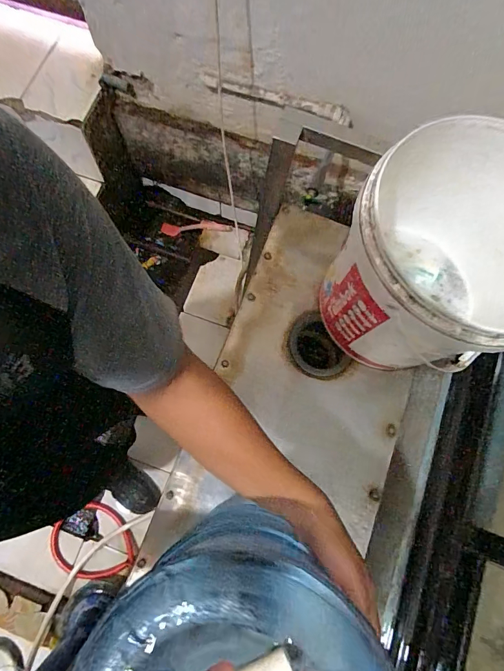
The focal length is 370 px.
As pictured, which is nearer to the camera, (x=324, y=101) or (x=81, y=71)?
(x=324, y=101)

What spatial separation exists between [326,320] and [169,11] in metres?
0.839

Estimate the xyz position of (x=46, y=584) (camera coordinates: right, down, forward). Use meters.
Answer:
(-0.671, 0.811, 1.164)

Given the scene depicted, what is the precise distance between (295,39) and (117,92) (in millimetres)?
586

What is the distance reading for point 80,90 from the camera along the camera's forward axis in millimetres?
1196

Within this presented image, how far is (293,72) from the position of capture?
95.1 centimetres

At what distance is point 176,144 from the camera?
1249mm

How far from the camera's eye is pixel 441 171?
60.5 cm

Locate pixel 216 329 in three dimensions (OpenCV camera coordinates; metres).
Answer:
(-0.142, -0.023, 1.467)

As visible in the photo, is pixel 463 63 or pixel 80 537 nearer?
pixel 463 63

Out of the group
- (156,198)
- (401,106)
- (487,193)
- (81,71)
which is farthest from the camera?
(156,198)

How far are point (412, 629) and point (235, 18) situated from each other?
127.4 cm

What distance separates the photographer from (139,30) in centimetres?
97.9

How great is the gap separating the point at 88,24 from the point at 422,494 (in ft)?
4.628

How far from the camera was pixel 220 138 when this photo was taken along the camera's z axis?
3.869ft

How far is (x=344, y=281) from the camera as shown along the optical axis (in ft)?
1.929

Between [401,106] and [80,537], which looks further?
[80,537]

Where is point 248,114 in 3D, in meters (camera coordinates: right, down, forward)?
(-0.012, -0.627, 1.079)

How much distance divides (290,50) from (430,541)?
108.5 centimetres

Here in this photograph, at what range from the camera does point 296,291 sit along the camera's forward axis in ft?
2.481

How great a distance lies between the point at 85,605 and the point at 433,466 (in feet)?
3.698

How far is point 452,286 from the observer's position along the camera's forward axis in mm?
735

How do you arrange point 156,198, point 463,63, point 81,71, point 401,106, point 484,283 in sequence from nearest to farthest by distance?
point 484,283 → point 463,63 → point 401,106 → point 81,71 → point 156,198
